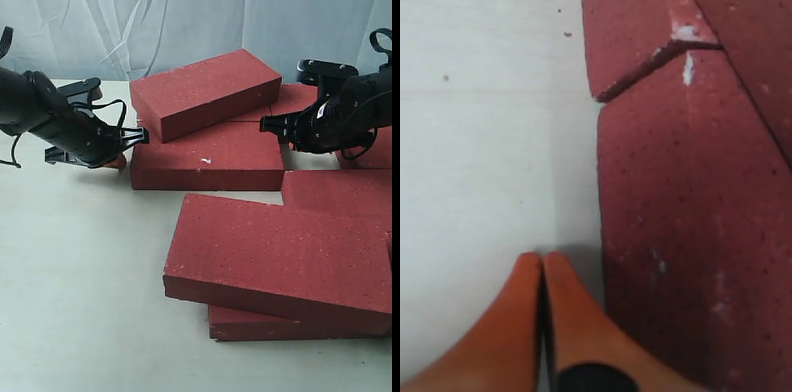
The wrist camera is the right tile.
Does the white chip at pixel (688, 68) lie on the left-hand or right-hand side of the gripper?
right
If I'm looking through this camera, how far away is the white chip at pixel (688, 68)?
roughly 10.1cm
